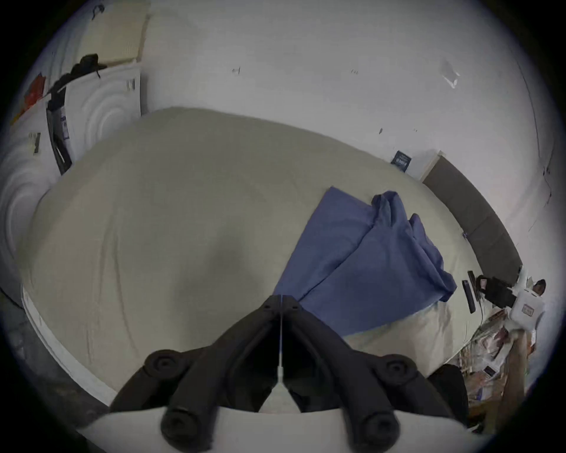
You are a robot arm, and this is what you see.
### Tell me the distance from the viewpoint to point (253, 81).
roughly 27.5 in

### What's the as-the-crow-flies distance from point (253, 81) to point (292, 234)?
roughly 36.9 in

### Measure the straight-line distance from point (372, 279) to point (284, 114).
roughly 38.5 in

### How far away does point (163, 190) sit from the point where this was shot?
roughly 11.5 in

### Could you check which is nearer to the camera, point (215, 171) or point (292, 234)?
point (292, 234)

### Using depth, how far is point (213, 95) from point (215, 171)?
roughly 30.8 in

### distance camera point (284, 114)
roughly 33.8 in

